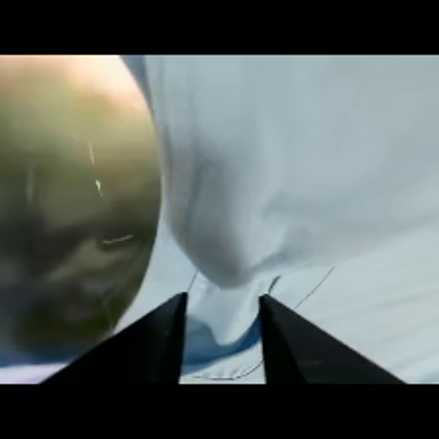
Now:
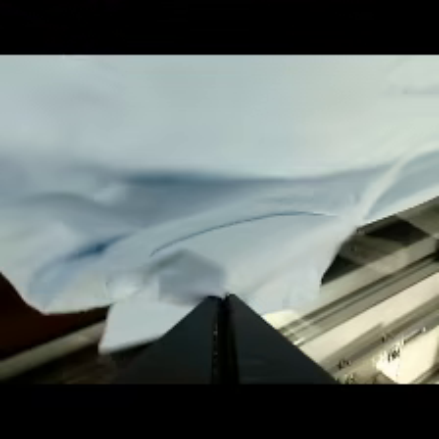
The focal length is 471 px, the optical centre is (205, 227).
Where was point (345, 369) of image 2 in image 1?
out of view
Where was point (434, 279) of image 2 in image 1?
out of view
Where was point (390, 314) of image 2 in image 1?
out of view
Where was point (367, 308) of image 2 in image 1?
out of view
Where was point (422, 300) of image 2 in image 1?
out of view
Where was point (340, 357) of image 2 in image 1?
out of view
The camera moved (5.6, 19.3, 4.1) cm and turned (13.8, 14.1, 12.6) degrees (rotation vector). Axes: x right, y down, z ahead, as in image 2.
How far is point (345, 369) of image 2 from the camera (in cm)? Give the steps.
Match in image 1: out of view, so can't triangulate
Depth ≈ 43.8 cm
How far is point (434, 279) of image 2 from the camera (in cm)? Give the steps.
Match in image 1: out of view, so can't triangulate
Depth ≈ 50.7 cm
